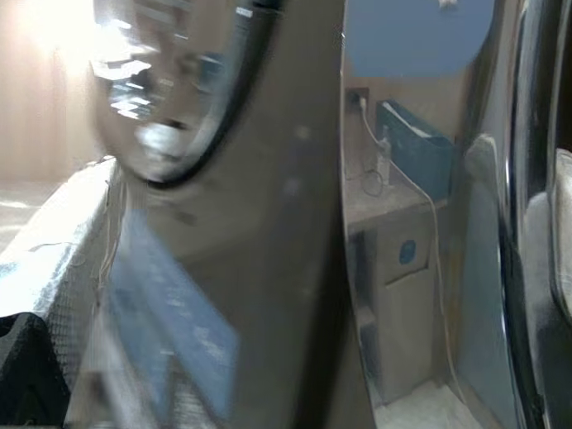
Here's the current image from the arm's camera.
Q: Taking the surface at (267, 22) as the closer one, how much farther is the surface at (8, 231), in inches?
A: 34.5in.
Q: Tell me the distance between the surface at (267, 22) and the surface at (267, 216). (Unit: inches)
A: 5.3in.
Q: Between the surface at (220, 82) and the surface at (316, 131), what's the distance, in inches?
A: 4.1in.
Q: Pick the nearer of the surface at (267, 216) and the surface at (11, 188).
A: The surface at (267, 216).
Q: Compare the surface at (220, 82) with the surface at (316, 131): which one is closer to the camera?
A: The surface at (316, 131).
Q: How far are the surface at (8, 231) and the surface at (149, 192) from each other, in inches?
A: 32.9in.
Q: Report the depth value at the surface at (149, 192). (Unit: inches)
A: 22.4in.
